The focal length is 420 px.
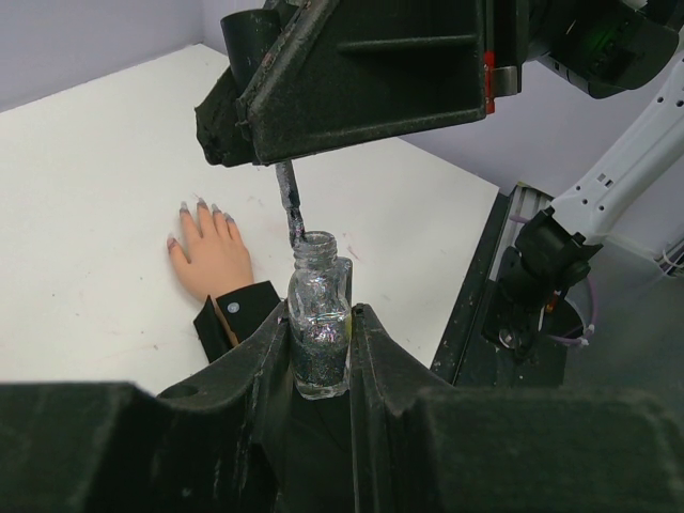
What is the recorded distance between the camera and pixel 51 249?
0.472m

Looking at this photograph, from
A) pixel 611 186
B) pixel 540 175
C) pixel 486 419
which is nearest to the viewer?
pixel 486 419

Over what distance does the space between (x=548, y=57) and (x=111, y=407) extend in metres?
0.268

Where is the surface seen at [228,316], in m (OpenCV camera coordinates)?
(-0.117, 0.055, 0.419)

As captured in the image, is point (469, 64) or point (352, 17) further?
point (469, 64)

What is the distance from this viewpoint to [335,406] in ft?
1.285

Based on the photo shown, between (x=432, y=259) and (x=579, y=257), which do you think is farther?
(x=432, y=259)

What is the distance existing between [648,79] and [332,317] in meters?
0.238

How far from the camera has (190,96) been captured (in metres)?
0.752

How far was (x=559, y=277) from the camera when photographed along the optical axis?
510mm

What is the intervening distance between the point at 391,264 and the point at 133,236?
33.8 centimetres

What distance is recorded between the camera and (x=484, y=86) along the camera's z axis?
135mm

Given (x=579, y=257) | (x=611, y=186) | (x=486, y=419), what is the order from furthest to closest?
(x=579, y=257), (x=611, y=186), (x=486, y=419)

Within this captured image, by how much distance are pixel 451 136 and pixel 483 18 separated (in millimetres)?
726

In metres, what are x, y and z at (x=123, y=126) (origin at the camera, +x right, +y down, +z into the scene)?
(-0.347, -0.212, 0.650)

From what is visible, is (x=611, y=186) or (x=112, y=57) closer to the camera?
(x=611, y=186)

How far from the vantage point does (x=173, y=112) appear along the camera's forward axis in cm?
70.6

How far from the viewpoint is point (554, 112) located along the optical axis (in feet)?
2.348

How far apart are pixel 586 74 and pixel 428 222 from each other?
0.452m

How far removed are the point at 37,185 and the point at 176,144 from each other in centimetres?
19.7

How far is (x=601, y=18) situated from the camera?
214 millimetres

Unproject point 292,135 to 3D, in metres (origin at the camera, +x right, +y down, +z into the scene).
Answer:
(-0.012, -0.030, 0.099)

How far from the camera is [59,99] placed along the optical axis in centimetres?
65.7
